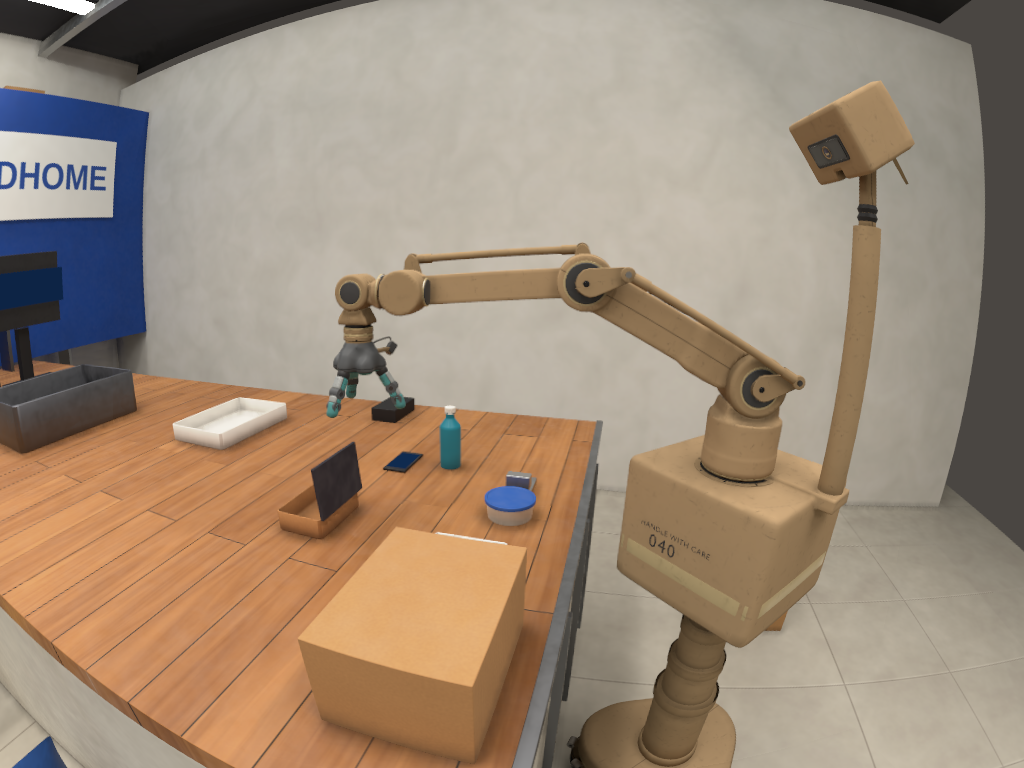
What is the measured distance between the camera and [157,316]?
4071 millimetres

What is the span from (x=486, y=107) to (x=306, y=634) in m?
3.302

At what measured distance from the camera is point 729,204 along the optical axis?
2857 millimetres

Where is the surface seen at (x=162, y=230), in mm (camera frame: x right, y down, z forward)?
(-3288, -1444, 3847)

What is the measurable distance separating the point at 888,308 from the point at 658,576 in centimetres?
299.5

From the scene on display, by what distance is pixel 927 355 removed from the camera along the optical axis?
2.725 metres

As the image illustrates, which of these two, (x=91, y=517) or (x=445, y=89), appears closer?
(x=91, y=517)

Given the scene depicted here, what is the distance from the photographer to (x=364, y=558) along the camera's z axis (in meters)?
0.964

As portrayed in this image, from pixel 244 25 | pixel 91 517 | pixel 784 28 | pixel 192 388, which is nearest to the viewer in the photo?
pixel 91 517

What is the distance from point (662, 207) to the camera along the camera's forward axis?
2959 millimetres

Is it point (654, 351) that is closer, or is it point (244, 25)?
point (654, 351)

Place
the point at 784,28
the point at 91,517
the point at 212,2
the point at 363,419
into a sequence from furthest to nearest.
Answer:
1. the point at 212,2
2. the point at 784,28
3. the point at 363,419
4. the point at 91,517

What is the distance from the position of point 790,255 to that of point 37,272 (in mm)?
4608

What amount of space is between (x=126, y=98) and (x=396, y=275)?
18.035 feet

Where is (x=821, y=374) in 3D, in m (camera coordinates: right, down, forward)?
(2.059, -0.063, 2.952)

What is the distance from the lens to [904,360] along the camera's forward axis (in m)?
2.780

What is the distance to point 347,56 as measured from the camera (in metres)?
3.133

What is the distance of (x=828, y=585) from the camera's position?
2.216 m

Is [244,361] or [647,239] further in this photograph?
[244,361]

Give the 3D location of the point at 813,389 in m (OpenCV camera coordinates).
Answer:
(2.014, 0.037, 2.987)

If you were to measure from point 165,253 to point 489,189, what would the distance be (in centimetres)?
318.5

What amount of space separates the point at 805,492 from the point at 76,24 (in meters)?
5.494

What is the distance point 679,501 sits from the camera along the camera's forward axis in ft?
2.939
